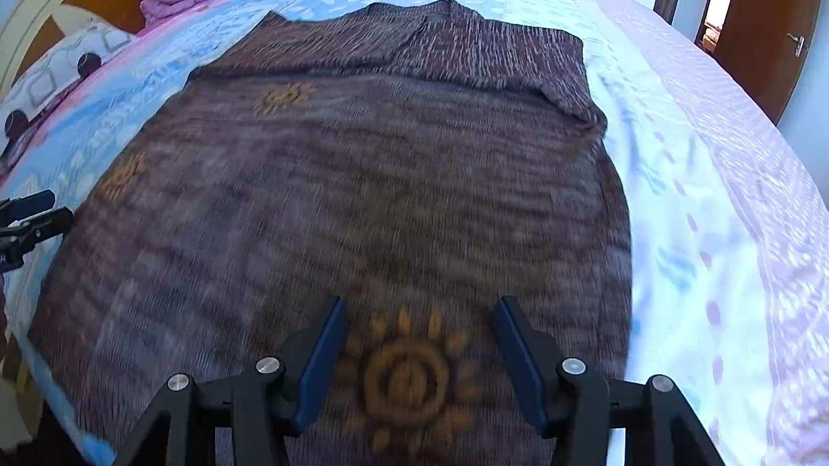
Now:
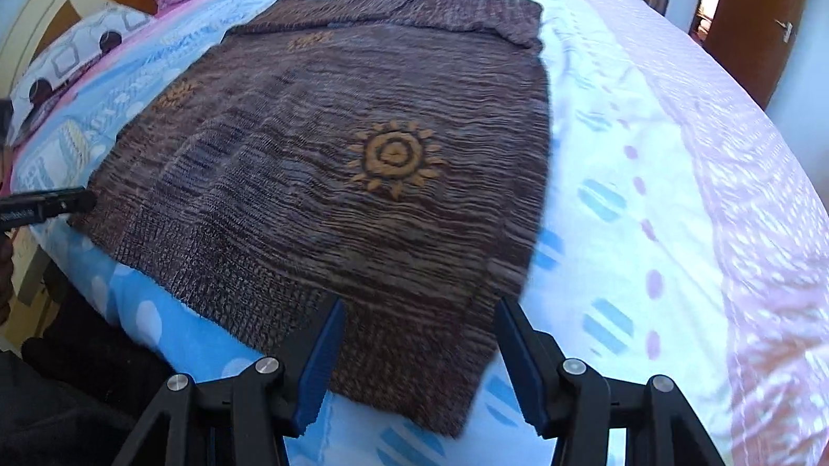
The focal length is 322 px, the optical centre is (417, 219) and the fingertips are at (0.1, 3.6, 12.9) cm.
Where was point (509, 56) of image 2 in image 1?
[563, 142]
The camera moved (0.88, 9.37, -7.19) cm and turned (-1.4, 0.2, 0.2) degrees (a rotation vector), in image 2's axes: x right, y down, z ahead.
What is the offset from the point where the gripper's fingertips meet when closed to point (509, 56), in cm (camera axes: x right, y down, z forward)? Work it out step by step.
Same point in image 1: (563, 142)
Lens distortion: too large to triangulate
Depth by eye ≈ 25.5 cm
Right of the camera ≈ 8.3 cm
Down from the camera ≈ -14.6 cm
Offset = (right, down, depth) - fingertips = (8.3, -14.6, 25.5) - (0.1, 3.6, 12.9) = (8.2, -18.2, 12.6) cm
Would closing now pinch that exact spot? no
